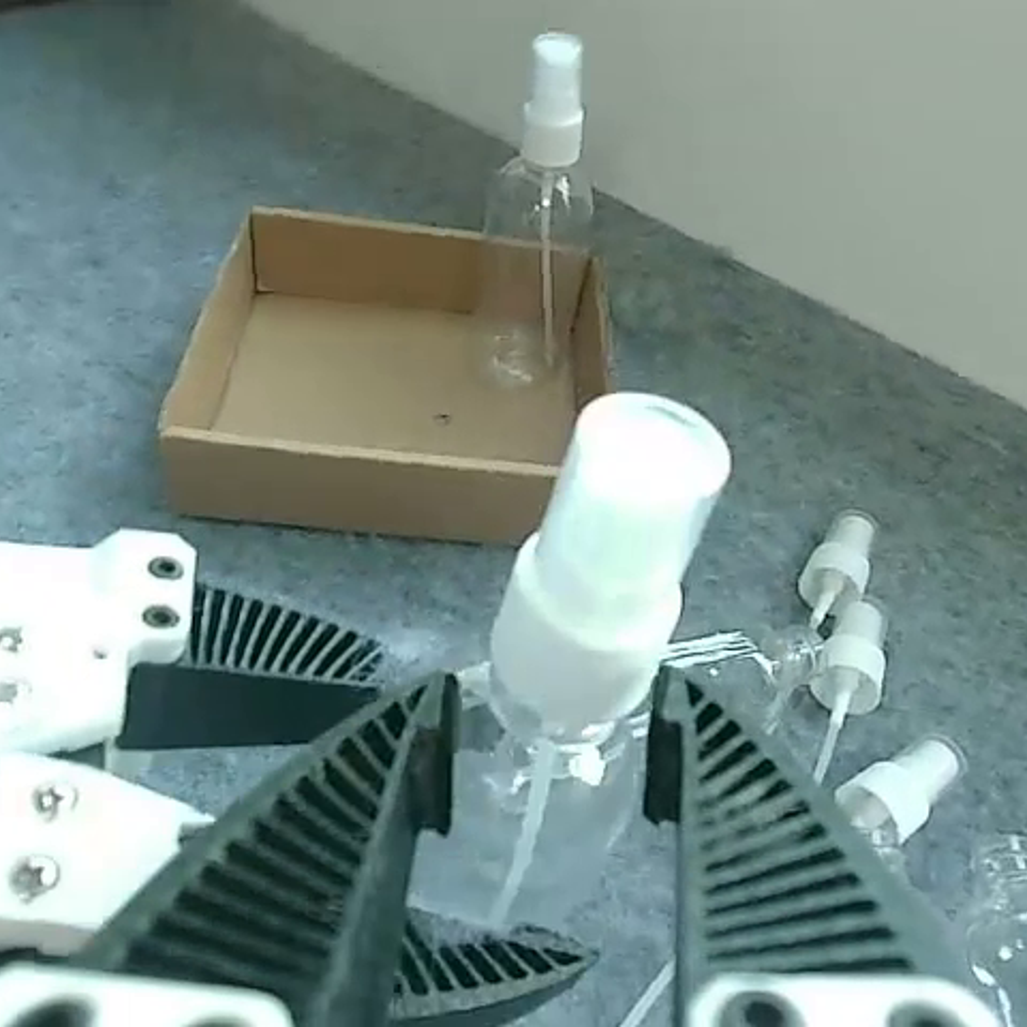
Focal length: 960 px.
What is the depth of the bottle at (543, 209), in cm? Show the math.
True span ≈ 4.2 cm
Endpoints: (485, 204), (592, 214)
Span in the image = √((592 - 485)² + (214 - 204)²) = 107 px
Depth = focal length · true span / span in the image = 960 · 4.2 / 107 = 37.7 cm
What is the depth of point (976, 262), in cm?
45.2
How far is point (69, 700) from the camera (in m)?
0.121
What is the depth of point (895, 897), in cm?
8.4
